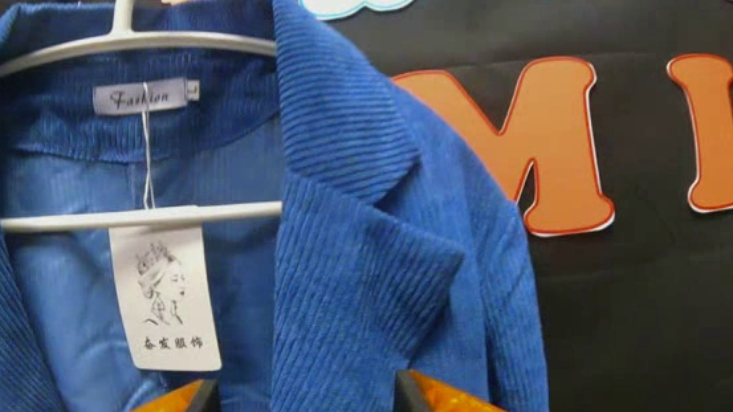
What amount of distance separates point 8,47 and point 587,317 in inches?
32.74

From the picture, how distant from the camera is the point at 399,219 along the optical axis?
187 millimetres

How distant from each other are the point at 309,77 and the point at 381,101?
0.04m

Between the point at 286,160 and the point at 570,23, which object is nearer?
the point at 286,160

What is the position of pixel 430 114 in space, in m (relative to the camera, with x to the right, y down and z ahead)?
(0.035, -0.054, 0.220)

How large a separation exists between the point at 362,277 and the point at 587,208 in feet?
2.01

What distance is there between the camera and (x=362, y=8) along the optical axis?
734 mm

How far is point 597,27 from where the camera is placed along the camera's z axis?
65.4 centimetres

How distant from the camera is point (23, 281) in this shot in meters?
0.15

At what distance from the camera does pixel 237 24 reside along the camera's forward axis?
0.19 m

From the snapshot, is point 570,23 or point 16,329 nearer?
point 16,329

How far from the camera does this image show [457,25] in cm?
69.9

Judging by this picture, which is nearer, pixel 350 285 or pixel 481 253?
pixel 350 285

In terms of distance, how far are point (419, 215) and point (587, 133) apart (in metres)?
0.60

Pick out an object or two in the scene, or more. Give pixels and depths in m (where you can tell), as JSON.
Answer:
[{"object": "hanger bar", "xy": [137, 219]}, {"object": "white tag", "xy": [165, 296], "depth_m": 0.183}, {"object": "jacket", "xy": [362, 269], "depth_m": 0.167}]

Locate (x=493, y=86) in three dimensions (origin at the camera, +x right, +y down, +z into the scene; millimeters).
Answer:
(222, -226, 681)

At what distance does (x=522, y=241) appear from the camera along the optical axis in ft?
0.77

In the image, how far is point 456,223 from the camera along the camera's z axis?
0.673ft
